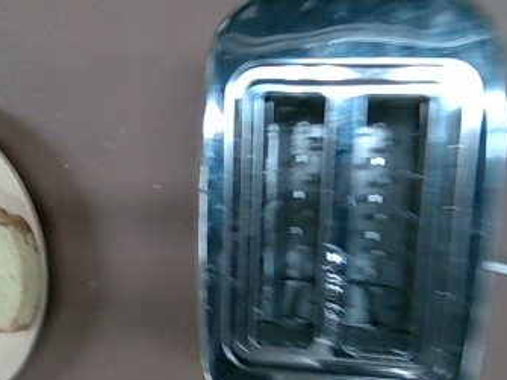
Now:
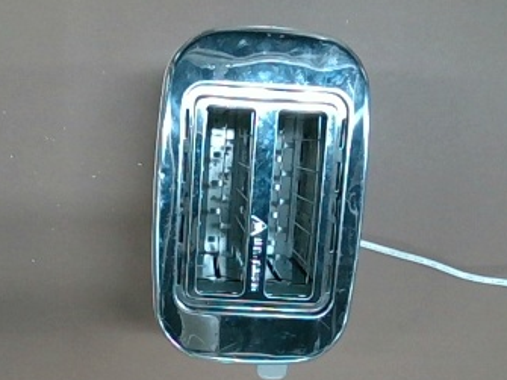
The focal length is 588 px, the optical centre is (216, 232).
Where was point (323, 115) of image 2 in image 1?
[424, 100]
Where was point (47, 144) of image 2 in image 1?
[104, 150]
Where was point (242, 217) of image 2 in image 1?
[316, 242]
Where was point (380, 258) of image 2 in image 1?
out of view
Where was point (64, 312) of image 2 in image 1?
[127, 343]
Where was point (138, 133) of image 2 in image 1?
hidden
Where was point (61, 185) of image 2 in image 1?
[120, 197]
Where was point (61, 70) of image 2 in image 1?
[117, 63]
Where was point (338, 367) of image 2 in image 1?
out of view
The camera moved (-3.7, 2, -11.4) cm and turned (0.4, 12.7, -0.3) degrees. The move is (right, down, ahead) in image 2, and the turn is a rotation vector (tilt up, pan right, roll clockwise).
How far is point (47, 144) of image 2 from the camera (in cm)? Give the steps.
Same point in image 1: (104, 150)
Lens distortion: small
Corrected for the turn = (104, 150) rotated by (-0.4, -12.7, 0.3) degrees = (-39, 148)
Shift in x = -39 - 47 = -86 px
Pixels from centre = -39 - 216 = -255 px
Depth = (focal length * move right - pixels from centre * move ahead) / shift = (588 * (-3.7) - (-255) * (-11.4)) / (-86) = (-2175.6 - 2907) / (-86) = -5082.6 / (-86) = 59.1 cm
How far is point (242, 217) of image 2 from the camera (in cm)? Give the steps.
Same point in image 1: (316, 242)
Lens distortion: small
Corrected for the turn = (316, 242) rotated by (-0.4, -12.7, 0.3) degrees = (185, 246)
Shift in x = 185 - 242 = -57 px
Pixels from centre = 185 - 216 = -31 px
Depth = (focal length * move right - pixels from centre * move ahead) / shift = (588 * (-3.7) - (-31) * (-11.4)) / (-57) = (-2175.6 - 353.4) / (-57) = -2529 / (-57) = 44.4 cm
